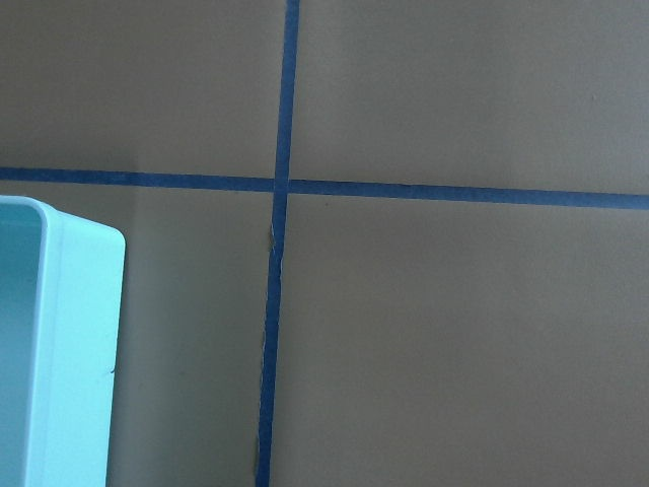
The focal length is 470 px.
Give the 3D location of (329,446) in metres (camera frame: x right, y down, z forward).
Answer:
(0.002, 0.147, 0.337)

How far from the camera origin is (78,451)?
0.295 m

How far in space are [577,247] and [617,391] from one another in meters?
0.104

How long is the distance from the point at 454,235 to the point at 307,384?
0.495ft

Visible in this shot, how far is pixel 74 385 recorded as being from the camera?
28.5 cm

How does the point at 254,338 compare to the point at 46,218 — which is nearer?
the point at 46,218

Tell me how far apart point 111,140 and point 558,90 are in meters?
0.333

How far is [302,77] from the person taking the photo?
0.350 metres

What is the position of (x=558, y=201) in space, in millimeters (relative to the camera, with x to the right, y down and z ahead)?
(167, -29, 336)

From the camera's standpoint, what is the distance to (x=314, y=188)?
0.346 meters

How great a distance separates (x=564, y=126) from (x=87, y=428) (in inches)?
15.28

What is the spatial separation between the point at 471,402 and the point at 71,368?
0.864 ft

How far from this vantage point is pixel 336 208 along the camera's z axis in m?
0.344

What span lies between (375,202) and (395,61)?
106 mm

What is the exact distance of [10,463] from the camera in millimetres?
344

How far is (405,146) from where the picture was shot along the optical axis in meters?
0.344

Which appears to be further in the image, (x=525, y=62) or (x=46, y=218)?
(x=525, y=62)

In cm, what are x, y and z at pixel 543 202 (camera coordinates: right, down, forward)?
(15.6, -2.8, 33.6)

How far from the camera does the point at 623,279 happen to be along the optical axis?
331 mm

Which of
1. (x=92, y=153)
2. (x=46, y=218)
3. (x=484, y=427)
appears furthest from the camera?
(x=92, y=153)

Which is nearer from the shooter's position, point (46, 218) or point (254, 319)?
point (46, 218)

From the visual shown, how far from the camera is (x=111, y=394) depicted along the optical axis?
33.9 cm

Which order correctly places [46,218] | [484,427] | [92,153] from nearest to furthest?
[46,218] < [484,427] < [92,153]
